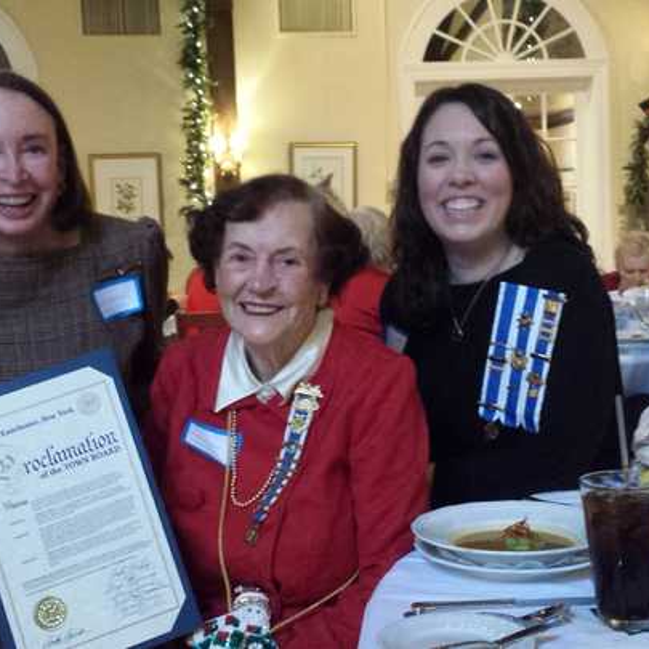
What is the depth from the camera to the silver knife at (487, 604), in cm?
124.5
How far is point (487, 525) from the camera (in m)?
1.503
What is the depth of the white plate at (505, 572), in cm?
131.7
